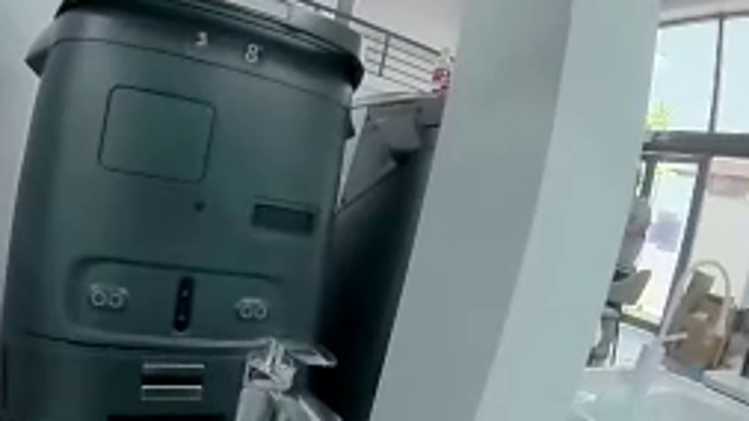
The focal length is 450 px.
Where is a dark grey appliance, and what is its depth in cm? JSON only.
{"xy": [190, 120], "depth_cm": 63.1}
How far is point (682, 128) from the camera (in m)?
4.549
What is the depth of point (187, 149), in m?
0.639
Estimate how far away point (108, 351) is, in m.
0.649
